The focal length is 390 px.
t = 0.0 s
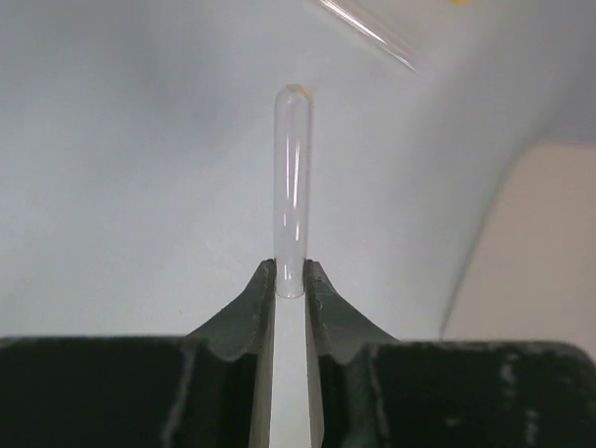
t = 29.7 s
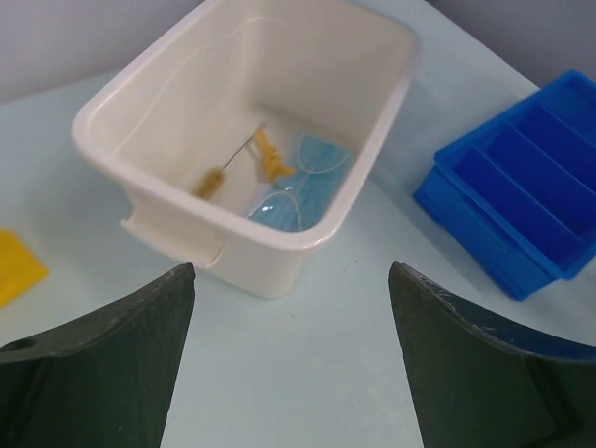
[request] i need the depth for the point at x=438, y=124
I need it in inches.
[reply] Roughly 24 in
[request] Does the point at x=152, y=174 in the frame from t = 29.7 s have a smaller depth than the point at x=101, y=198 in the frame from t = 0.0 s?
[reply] No
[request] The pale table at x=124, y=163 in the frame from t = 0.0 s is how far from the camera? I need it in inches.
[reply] Roughly 7 in
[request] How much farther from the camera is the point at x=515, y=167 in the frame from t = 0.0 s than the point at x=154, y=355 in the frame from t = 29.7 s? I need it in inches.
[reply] 7 in
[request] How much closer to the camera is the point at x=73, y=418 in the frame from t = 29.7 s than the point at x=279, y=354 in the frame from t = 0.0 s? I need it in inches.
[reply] 8 in
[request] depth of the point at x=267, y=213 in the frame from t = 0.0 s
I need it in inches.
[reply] Roughly 9 in
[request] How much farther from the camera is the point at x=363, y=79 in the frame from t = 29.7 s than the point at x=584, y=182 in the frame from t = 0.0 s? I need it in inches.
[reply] 8 in
